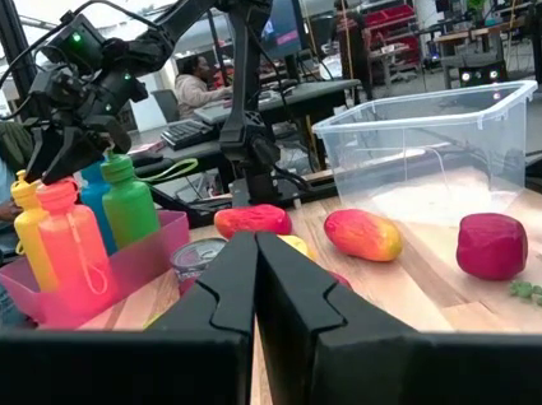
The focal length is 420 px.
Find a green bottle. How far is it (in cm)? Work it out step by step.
Position in the image: (130, 212)
Endpoints: (112, 156), (139, 238)
Size in pixels = sqrt((139 - 112)^2 + (238 - 156)^2) = 86 px
Physical size: about 12.6 cm
Distance from the camera = focal length * physical size / size in pixels = 420 * 12.6 / 86 = 61.5 cm
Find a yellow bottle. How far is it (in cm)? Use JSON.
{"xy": [33, 214], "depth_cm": 55.4}
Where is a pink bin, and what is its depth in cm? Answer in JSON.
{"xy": [139, 262], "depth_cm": 59.6}
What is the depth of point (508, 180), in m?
0.536
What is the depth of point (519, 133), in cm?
53.0
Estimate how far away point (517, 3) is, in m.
4.135
